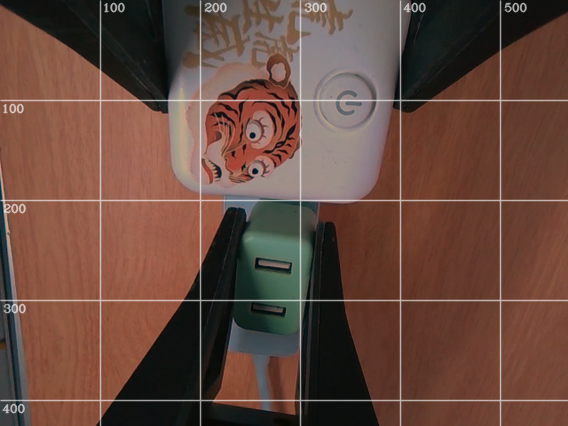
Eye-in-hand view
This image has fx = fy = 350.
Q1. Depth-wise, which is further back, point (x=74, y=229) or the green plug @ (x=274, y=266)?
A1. point (x=74, y=229)

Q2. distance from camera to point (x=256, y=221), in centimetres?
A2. 12.0

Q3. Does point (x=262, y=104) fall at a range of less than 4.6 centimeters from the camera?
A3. No

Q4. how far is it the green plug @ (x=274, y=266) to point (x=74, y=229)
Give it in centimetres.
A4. 14.6

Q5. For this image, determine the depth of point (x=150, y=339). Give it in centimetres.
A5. 22.4

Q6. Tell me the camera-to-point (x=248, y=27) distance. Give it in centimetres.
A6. 7.7

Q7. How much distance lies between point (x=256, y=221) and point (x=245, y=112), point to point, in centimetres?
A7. 4.5

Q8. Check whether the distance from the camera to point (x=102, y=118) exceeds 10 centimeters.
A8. Yes

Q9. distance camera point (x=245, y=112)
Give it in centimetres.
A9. 8.4

